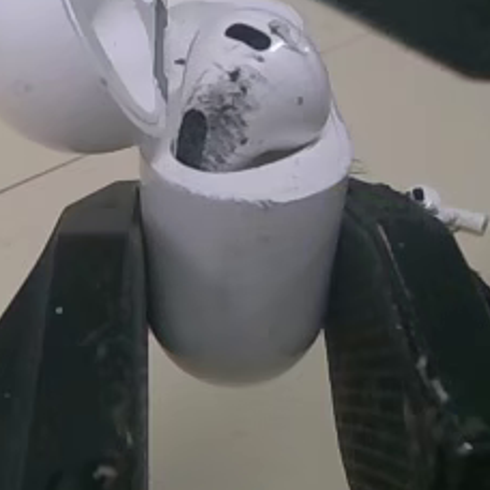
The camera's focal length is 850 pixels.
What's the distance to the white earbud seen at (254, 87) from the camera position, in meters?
0.074
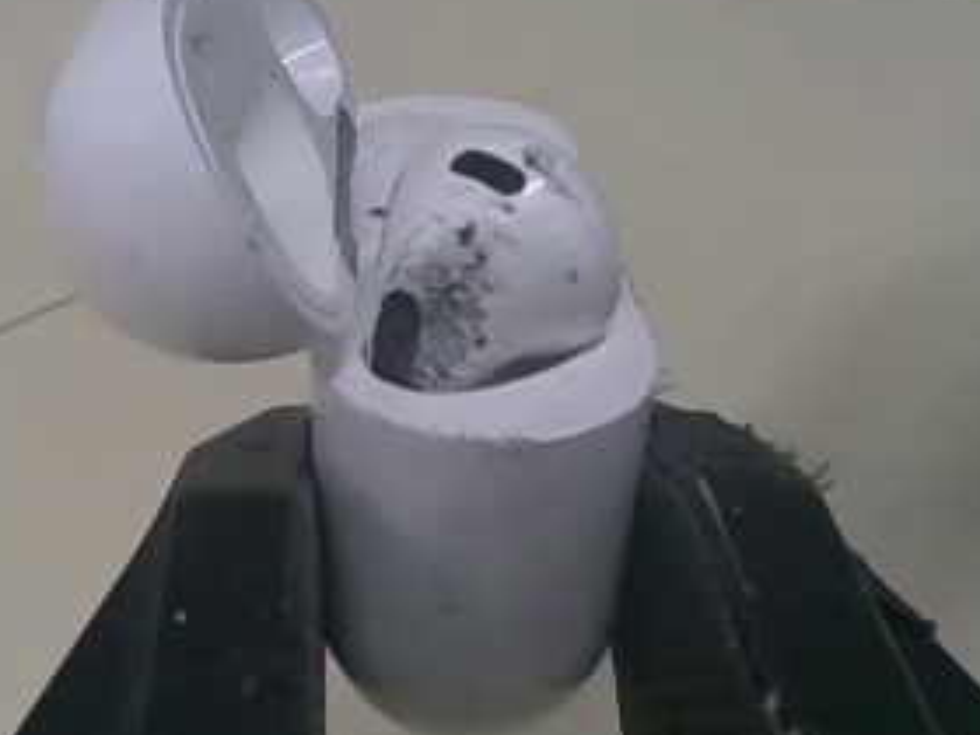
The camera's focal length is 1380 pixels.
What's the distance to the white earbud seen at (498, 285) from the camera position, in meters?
0.074
